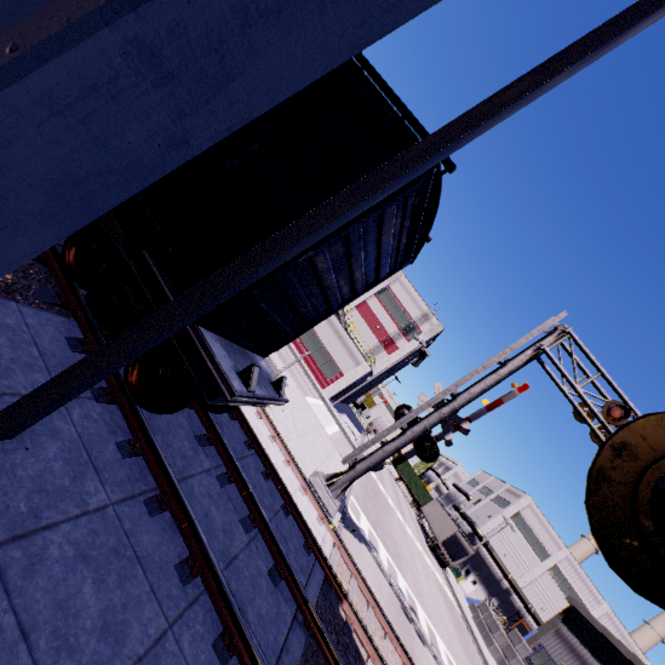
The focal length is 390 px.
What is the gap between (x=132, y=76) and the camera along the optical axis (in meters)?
2.02

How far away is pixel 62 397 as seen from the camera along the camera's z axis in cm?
314

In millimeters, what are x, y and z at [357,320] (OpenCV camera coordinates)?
(3045, -1392, 45547)

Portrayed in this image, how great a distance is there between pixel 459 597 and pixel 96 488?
139ft

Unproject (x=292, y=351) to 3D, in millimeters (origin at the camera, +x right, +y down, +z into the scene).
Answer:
(-3446, 1714, 33847)

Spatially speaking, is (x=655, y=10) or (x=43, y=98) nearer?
(x=43, y=98)

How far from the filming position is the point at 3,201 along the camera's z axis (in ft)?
7.17

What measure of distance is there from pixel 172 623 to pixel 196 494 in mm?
1838

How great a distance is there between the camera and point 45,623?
8.62ft

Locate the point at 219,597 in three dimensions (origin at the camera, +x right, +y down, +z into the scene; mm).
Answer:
(-1237, 2927, 4250)

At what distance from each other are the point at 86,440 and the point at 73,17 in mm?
3687

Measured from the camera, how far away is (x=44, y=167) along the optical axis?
2155mm

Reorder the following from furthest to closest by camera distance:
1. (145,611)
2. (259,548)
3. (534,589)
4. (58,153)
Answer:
(534,589), (259,548), (145,611), (58,153)

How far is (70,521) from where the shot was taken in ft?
10.8

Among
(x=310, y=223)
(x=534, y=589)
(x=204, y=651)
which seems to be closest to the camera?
(x=310, y=223)

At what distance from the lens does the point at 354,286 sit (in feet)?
22.2

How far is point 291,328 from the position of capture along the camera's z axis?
6.90m

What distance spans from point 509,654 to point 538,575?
2807 centimetres

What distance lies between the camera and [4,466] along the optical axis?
305 centimetres

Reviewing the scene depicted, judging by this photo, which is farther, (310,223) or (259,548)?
(259,548)

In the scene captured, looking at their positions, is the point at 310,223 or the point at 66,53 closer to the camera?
the point at 66,53

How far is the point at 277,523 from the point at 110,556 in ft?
14.1

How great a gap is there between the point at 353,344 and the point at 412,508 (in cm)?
3830
